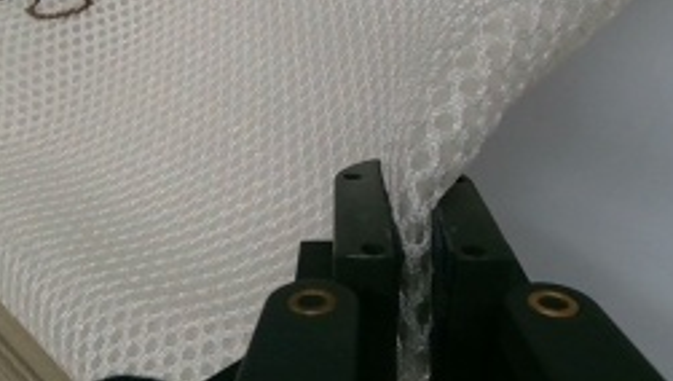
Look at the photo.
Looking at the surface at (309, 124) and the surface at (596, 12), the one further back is the surface at (309, 124).
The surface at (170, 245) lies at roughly 6 inches from the camera.
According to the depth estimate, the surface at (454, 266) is 3 inches from the camera.
